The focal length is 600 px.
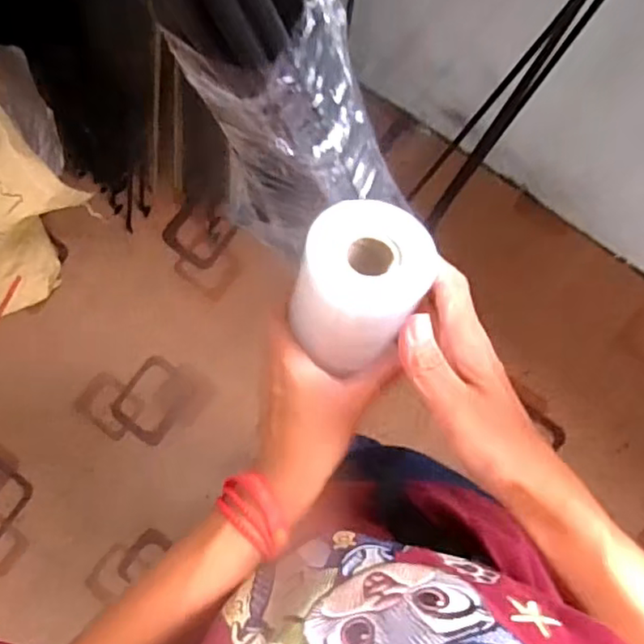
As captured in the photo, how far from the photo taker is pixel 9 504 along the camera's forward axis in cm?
126.2

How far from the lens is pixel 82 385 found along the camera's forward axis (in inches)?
51.59

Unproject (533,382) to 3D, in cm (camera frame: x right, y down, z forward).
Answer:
(45.0, 14.3, 138.7)

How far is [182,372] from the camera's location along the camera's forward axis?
1352mm

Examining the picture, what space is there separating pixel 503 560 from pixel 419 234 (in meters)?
0.23

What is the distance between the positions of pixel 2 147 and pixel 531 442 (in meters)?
1.03

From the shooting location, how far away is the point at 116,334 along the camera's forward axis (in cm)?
133.7

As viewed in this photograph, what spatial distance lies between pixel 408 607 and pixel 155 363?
3.792ft

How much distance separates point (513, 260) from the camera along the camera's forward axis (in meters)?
1.44

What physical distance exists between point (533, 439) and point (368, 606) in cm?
11.7

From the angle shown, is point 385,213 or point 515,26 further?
point 515,26

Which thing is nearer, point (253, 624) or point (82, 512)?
point (253, 624)

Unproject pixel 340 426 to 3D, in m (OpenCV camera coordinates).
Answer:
(0.010, 0.066, 0.369)

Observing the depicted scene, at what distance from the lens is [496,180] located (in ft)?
4.67

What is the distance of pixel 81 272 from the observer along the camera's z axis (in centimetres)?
136.0

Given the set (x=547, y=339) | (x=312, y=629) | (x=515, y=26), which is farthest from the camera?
(x=547, y=339)

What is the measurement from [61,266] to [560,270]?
1115 millimetres

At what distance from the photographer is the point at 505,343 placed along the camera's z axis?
1424 millimetres

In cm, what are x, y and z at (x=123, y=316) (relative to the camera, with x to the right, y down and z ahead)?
(-46.6, -1.1, 135.2)

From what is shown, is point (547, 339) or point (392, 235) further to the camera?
point (547, 339)

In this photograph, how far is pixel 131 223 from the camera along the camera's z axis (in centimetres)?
137.7

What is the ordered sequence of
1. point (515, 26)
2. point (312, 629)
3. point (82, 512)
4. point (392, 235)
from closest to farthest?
point (312, 629)
point (392, 235)
point (515, 26)
point (82, 512)

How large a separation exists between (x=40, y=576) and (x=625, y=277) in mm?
1441
